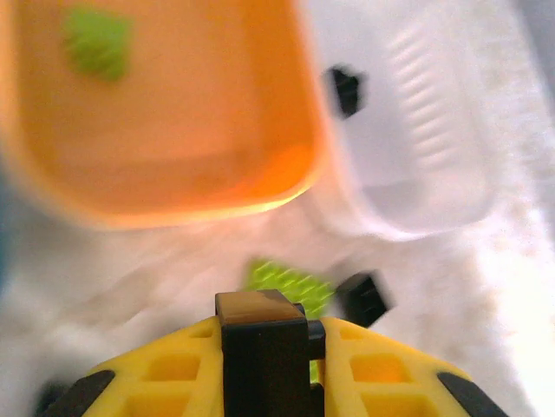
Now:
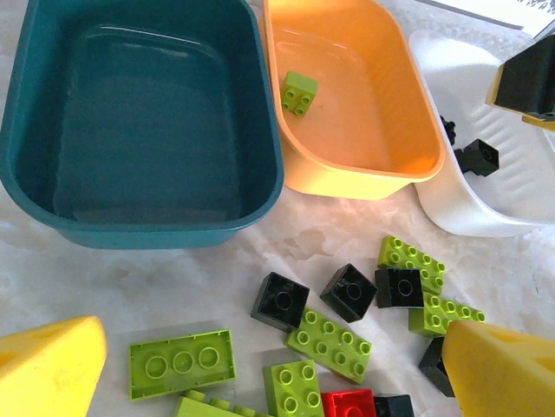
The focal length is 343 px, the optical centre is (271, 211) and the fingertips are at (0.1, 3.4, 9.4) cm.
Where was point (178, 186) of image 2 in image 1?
out of view
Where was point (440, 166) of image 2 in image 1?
[312, 176]
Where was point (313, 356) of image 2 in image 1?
out of view
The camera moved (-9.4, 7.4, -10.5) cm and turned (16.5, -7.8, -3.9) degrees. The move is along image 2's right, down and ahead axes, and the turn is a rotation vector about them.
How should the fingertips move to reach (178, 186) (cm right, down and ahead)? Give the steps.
In image 1: out of view, so can't triangulate
Estimated depth ≈ 27.3 cm
Right of the camera = (x − centre x) × depth ÷ focal length = (178 − 271) × 27.3 ÷ 343 = -7.4 cm
Down from the camera = (y − centre y) × depth ÷ focal length = (186 − 211) × 27.3 ÷ 343 = -2.0 cm
From the fingertips = (right, down, depth) − fingertips = (-7.4, -2.0, 27.3) − (0.1, 3.4, 9.4) = (-7.5, -5.4, 17.9) cm
Is that point where the fingertips would close? no
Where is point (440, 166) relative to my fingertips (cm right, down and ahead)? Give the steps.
In image 1: (312, 176)
Lens distortion: small
With the camera's turn undone = (312, 176) rotated by (-16.5, 7.8, 3.9) degrees = (361, 281)
Parallax in y = 281 − 166 = 115 px
Pixels from centre = 281 − 211 = 70 px
Depth = (focal length × move down − pixels from centre × move ahead) ÷ parallax = (343 × 7.4 − 70 × (-10.5)) ÷ 115 = (2538.2 − (-735)) ÷ 115 = 3273.2 ÷ 115 = 28.5 cm
Right of the camera ≈ 14.2 cm
Down from the camera ≈ -3.8 cm
From the fingertips = (right, down, depth) − fingertips = (14.2, -3.8, 28.5) − (0.1, 3.4, 9.4) = (14.1, -7.2, 19.1) cm
Is that point where the fingertips would close? no
